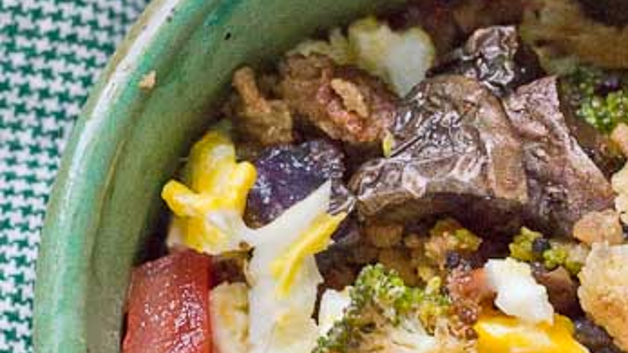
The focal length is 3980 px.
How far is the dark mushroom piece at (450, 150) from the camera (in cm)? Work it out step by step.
Endpoints: (349, 185), (528, 184)
Actual size ~ 2.3 cm
Size in pixels = sqrt((528 - 349)**2 + (185 - 184)**2) = 179 px
Depth = focal length * actual size / size in pixels = 3980 * 2.3 / 179 = 51.1 cm
